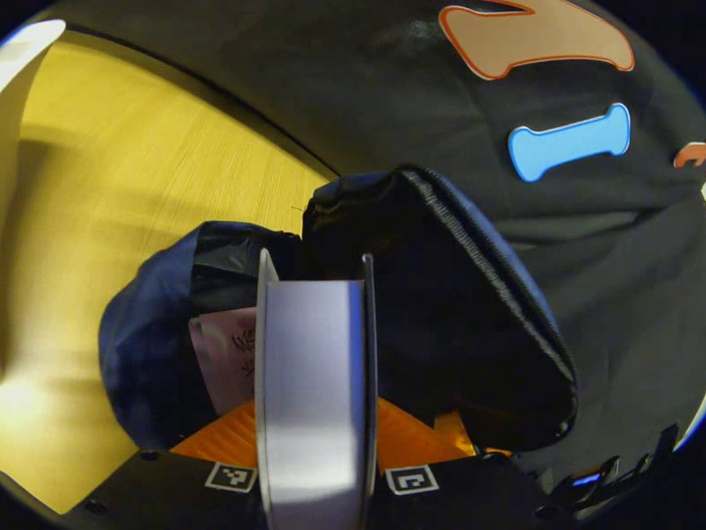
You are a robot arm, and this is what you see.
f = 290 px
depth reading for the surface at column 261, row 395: 7.9 cm
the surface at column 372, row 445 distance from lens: 7.5 cm
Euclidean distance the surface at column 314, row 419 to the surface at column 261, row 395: 1.9 cm
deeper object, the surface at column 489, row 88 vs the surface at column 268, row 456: the surface at column 489, row 88
